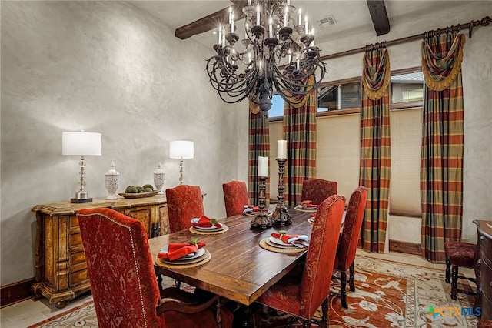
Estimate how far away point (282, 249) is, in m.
1.608
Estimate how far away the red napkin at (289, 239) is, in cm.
166.6
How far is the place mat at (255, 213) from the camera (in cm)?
264.6
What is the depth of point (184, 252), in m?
1.423
